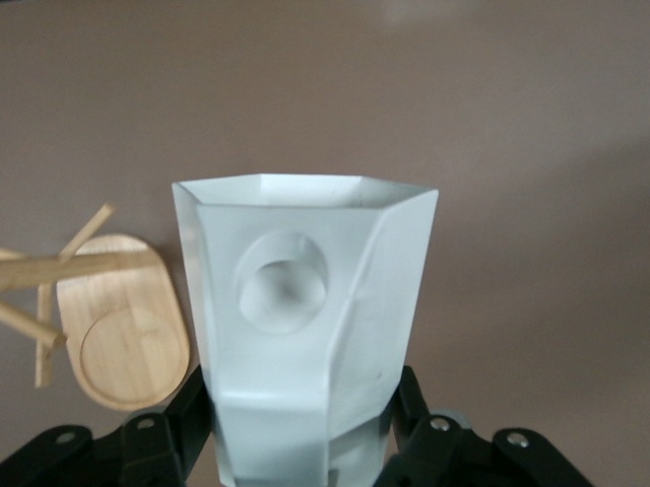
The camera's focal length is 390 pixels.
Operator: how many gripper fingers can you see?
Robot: two
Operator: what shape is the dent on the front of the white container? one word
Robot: round
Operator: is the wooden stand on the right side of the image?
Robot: no, it's on the left
Operator: Please estimate how far the point at (106,50) lies from the cup at (306,325). Give it in centimetres. Tell me briefly.
Robot: Close to 54.2 centimetres.
